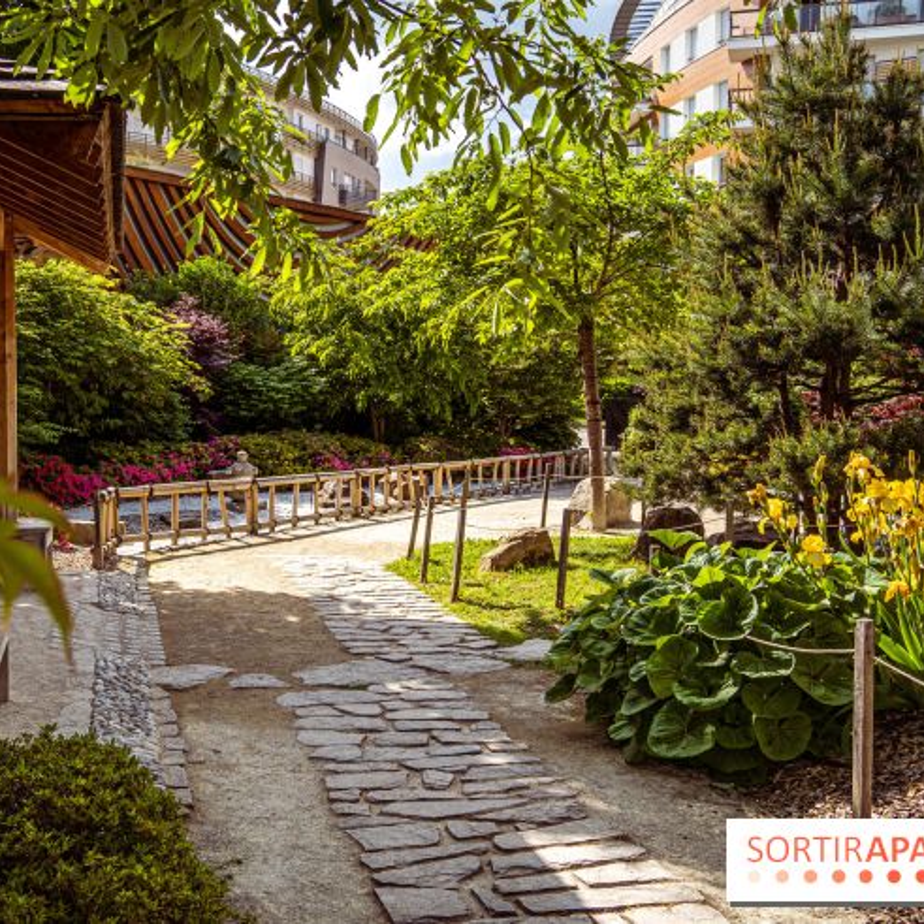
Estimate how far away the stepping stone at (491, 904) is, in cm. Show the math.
Edges: (468, 889), (517, 923)
True size: about 22.0 cm
Size in the image = sqrt((517 - 468)^2 + (923 - 889)^2) = 60 px
Focal length: about 1090 px
Depth = focal length * true size / size in the image = 1090 * 22.0 / 60 = 399.7 cm
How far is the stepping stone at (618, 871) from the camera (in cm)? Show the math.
Edges: (576, 877), (666, 870)
True size: about 35.2 cm
Size in the image = sqrt((666 - 576)^2 + (877 - 870)^2) = 90 px
Depth = focal length * true size / size in the image = 1090 * 35.2 / 90 = 426.3 cm
